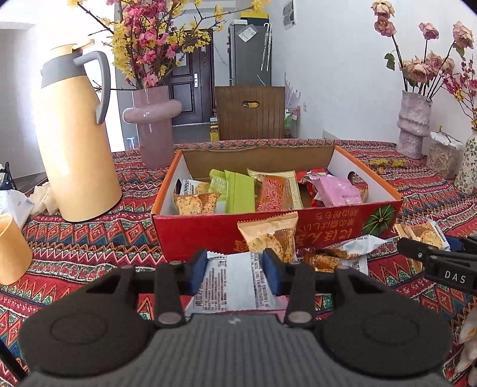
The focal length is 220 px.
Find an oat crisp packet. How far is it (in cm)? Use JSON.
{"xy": [189, 204], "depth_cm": 26.5}
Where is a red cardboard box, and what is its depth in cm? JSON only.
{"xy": [323, 226], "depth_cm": 24.8}
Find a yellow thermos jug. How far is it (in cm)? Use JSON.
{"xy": [73, 143], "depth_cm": 27.6}
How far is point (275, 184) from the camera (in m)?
0.377
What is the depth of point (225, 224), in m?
0.233
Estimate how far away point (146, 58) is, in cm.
34.9
